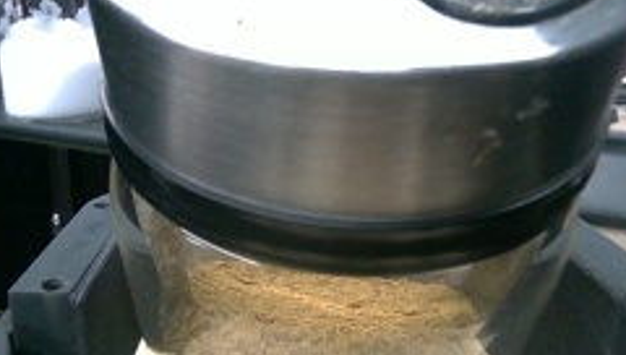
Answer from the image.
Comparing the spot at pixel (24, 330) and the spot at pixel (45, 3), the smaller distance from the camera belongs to the spot at pixel (24, 330).
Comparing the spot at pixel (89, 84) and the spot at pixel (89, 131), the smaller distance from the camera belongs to the spot at pixel (89, 131).
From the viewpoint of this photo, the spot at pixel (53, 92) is 262 mm away.
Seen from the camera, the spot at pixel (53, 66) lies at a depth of 260 mm.
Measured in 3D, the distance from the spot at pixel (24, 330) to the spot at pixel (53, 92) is 219 mm.
